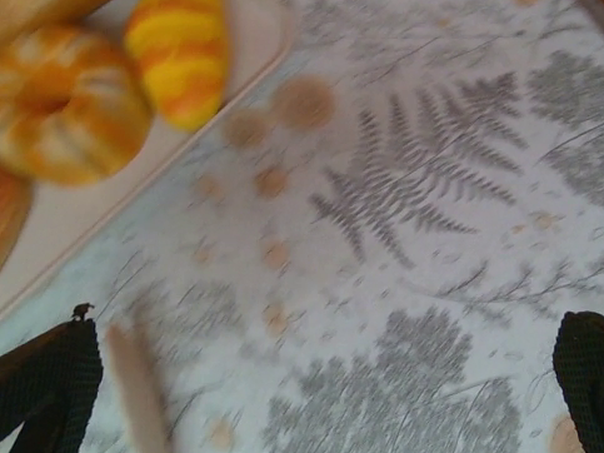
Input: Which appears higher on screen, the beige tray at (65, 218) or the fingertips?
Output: The beige tray at (65, 218).
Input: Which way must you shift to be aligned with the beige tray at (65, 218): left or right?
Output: Left.
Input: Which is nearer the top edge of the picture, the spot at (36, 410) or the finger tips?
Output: The finger tips.
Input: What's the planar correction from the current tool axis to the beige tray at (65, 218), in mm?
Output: 149 millimeters to the left and 75 millimeters down.
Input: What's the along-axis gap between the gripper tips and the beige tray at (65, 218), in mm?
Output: 167 millimeters.
